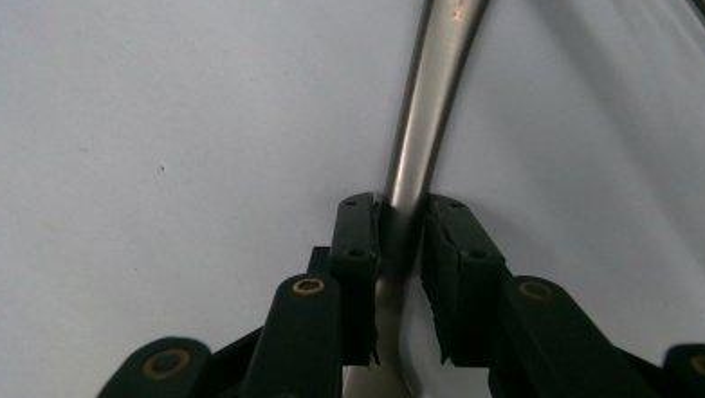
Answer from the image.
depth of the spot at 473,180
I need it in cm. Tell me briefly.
Looking through the camera, the spot at 473,180 is about 10 cm away.
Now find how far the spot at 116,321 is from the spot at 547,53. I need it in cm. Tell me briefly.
Between the spot at 547,53 and the spot at 116,321, the distance is 14 cm.
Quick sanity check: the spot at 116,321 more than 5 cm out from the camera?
Yes.
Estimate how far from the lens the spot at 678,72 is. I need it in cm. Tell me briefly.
From where the picture was taken, the spot at 678,72 is about 10 cm away.
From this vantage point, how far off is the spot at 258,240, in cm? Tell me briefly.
The spot at 258,240 has a depth from the camera of 11 cm.
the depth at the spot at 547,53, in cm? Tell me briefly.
Looking through the camera, the spot at 547,53 is about 10 cm away.
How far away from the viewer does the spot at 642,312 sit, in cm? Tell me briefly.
The depth of the spot at 642,312 is 11 cm.
